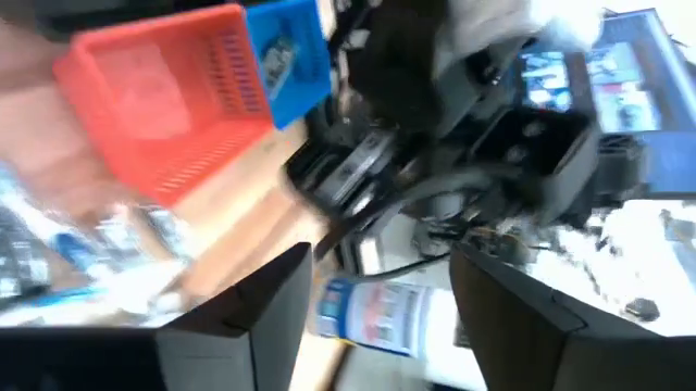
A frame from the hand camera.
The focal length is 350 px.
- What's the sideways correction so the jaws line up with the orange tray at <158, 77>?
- left 16.5 centimeters
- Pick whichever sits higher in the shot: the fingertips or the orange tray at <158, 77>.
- the orange tray at <158, 77>
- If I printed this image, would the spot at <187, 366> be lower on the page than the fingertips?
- yes
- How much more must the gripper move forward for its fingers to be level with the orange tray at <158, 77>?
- ~20.5 centimeters
